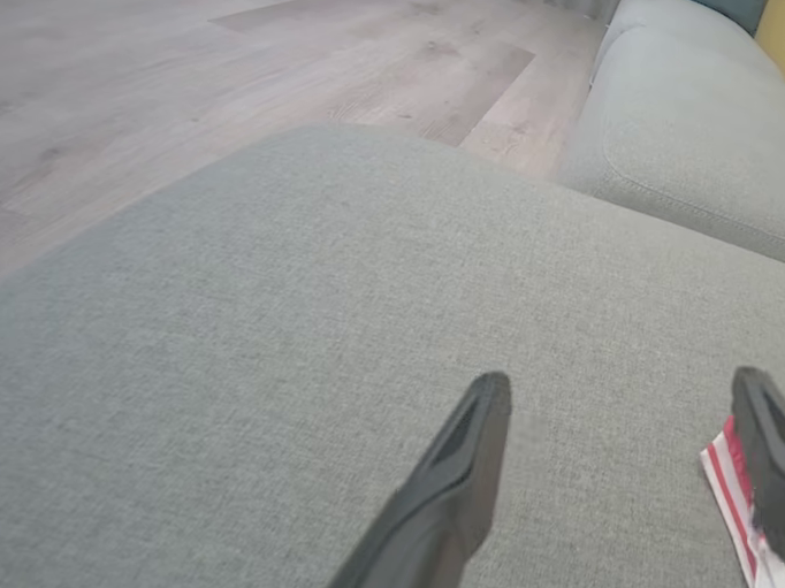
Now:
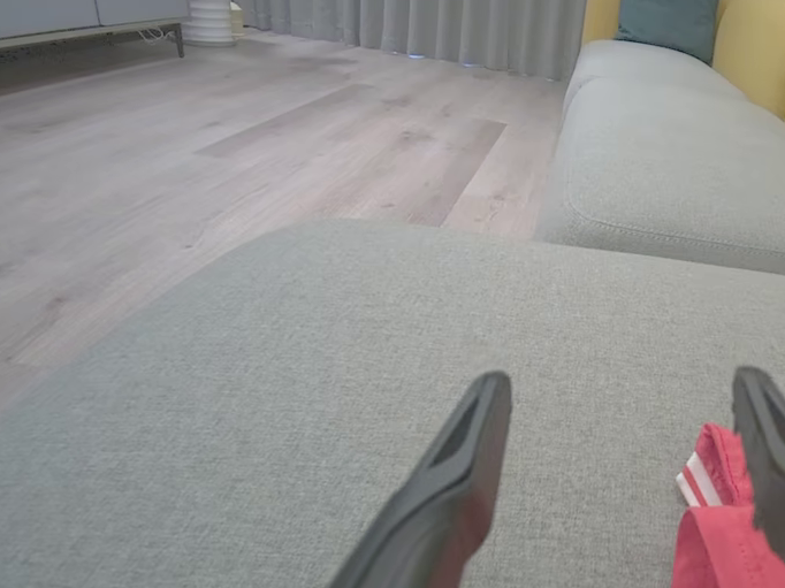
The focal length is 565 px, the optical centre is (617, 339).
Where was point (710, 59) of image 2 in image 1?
[755, 31]
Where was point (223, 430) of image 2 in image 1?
[266, 328]
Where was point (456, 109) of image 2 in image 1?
[486, 29]
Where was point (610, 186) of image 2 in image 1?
[647, 146]
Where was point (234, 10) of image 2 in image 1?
out of view
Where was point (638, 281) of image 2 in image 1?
[672, 250]
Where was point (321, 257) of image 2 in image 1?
[363, 165]
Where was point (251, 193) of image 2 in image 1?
[265, 76]
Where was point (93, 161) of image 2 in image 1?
[103, 9]
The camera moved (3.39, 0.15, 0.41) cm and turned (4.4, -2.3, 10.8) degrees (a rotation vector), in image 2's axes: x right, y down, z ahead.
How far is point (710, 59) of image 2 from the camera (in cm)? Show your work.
In image 1: (755, 31)
Lens distortion: small
Corrected for the turn = (755, 31) rotated by (-4.4, 2.3, -10.8) degrees = (719, 61)
Parallax in x = 719 - 710 = 9 px, too small to triangulate
Depth ≈ 258.3 cm
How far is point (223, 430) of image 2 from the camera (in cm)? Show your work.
In image 1: (266, 328)
Lens distortion: small
Corrected for the turn = (266, 328) rotated by (-4.4, 2.3, -10.8) degrees = (303, 434)
Parallax in x = 303 - 223 = 80 px
Pixels from centre = 303 - 617 = -314 px
Depth = (focal length * move right - pixels from centre * move ahead) / parallax = (565 * 3.39 - (-314) * 0.41) / 80 = (1915.35 - (-128.74)) / 80 = 2044.09 / 80 = 25.6 cm
